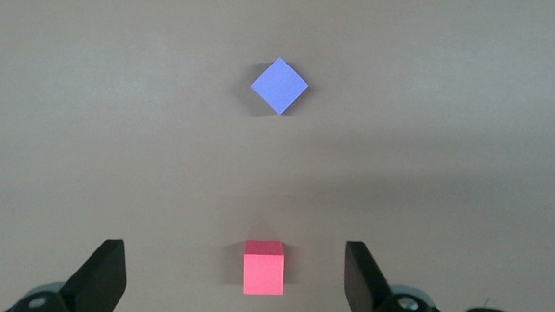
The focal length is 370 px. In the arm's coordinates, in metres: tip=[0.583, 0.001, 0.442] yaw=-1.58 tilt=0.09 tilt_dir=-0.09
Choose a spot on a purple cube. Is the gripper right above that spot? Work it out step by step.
Purple cube: at (279, 84)
Going straight down, the gripper lands at: (251, 159)
Gap right in the image: about 0.045 m
Gap up in the image: about 0.115 m
Image right, in the arm's axes = (cos(yaw), sin(yaw)) = (cos(-1.58), sin(-1.58)) = (-0.009, -1.000)
Image up, in the arm's axes = (-sin(yaw), cos(yaw)) = (1.000, -0.009)
Move = gap right * image right + gap up * image up = 0.045 * (-0.009, -1.000) + 0.115 * (1.000, -0.009) = (0.115, -0.046) m
Goal = tip + move = (0.583, 0.001) + (0.115, -0.046) = (0.698, -0.045) m
Distance to move = sqrt(0.115^2 + (-0.046)^2) = 0.124 m
Lined up (within 0.02 m)? 0.124 >= 0.02, so no
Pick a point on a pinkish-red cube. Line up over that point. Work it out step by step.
Pinkish-red cube: at (265, 257)
Going straight down, the gripper lands at: (251, 159)
Gap right in the image: about 0.019 m
Gap up in the image: about -0.141 m
Image right, in the arm's axes = (cos(yaw), sin(yaw)) = (cos(-1.58), sin(-1.58)) = (-0.009, -1.000)
Image up, in the arm's axes = (-sin(yaw), cos(yaw)) = (1.000, -0.009)
Move = gap right * image right + gap up * image up = 0.019 * (-0.009, -1.000) + (-0.141) * (1.000, -0.009) = (-0.141, -0.018) m
Goal = tip + move = (0.583, 0.001) + (-0.141, -0.018) = (0.442, -0.017) m
Distance to move = sqrt((-0.141)^2 + (-0.018)^2) = 0.142 m
Lined up before the move (within 0.02 m)? 0.142 >= 0.02, so no
